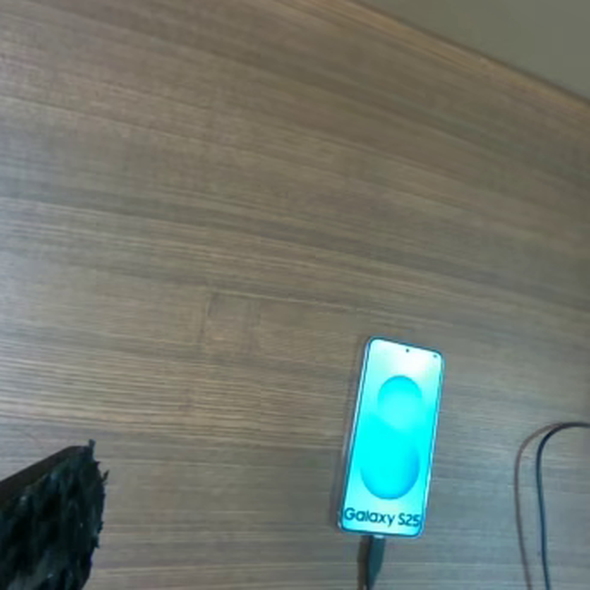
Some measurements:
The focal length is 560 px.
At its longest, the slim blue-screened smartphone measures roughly 144mm.
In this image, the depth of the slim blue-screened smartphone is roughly 422mm.
